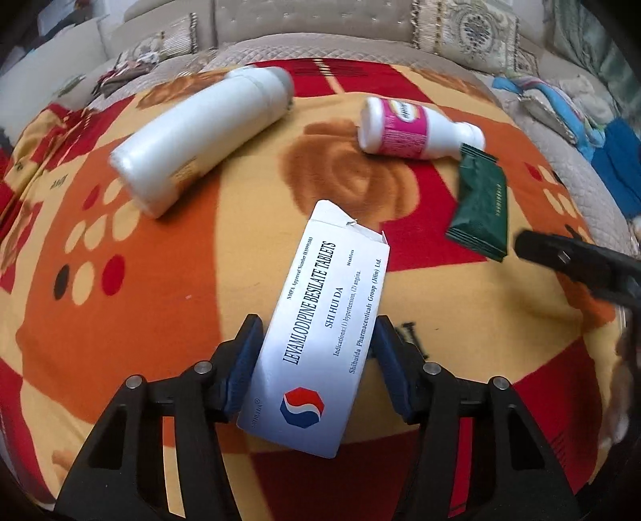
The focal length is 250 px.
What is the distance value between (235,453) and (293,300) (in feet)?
0.28

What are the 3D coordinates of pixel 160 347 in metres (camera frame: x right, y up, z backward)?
(-0.091, -0.049, -0.116)

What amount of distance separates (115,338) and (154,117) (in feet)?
1.00

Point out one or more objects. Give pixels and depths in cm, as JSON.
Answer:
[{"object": "white tablet box", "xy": [320, 320], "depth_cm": 10.6}, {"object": "green sachet", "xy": [480, 204], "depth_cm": 14.5}, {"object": "tall white bottle", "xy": [200, 137], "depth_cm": 13.9}, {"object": "pink label", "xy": [412, 128], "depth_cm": 15.4}]

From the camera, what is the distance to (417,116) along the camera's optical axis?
15.2 centimetres

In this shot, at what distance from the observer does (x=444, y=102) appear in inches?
10.36

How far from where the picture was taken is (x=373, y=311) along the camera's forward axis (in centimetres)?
11.0

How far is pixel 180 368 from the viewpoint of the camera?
11.2cm

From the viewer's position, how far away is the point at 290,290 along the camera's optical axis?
0.367 feet

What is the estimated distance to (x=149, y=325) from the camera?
12.2cm

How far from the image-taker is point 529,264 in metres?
0.14

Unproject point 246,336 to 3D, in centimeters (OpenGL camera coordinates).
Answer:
(-2.9, -3.1, -9.5)

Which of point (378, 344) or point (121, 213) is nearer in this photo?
point (378, 344)

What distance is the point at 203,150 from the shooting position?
14.5cm

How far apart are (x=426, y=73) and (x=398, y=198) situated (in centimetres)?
37.9

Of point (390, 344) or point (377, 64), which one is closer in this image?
point (390, 344)

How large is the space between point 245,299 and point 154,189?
0.09m

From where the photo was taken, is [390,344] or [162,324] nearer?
[390,344]
